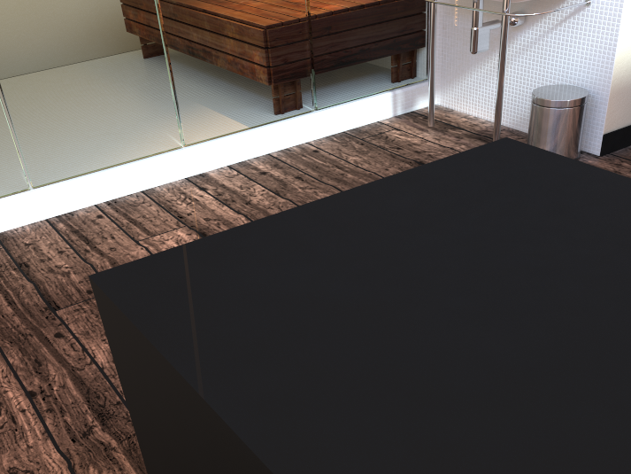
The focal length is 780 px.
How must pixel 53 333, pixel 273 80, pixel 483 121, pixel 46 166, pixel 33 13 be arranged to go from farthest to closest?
pixel 483 121, pixel 273 80, pixel 46 166, pixel 33 13, pixel 53 333

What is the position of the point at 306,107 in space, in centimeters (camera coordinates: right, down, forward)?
(-4, -60, 373)

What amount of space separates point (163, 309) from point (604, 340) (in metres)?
0.53

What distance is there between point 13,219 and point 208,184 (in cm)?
81

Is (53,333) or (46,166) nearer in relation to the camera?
(53,333)

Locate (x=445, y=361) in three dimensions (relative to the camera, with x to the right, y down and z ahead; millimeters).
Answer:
(143, 137, 859)

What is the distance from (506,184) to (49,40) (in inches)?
87.6

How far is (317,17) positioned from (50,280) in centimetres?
170

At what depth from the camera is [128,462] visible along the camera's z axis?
187 centimetres

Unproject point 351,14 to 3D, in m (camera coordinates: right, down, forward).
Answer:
(0.16, -1.01, 3.68)

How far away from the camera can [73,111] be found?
3.10 m

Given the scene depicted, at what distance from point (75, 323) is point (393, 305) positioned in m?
1.72

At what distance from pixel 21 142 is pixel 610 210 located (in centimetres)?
246

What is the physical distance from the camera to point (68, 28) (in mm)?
2983

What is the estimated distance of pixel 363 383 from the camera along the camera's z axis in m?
0.83

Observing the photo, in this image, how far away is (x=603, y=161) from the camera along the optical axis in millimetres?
3333

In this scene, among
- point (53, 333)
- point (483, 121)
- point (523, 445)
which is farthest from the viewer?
point (483, 121)

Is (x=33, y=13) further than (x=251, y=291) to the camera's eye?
Yes

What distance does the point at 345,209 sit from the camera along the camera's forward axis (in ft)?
4.02

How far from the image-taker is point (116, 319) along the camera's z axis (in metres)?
1.04

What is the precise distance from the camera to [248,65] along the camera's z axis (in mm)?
3473

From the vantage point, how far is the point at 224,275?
41.8 inches

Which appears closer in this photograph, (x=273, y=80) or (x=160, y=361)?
(x=160, y=361)
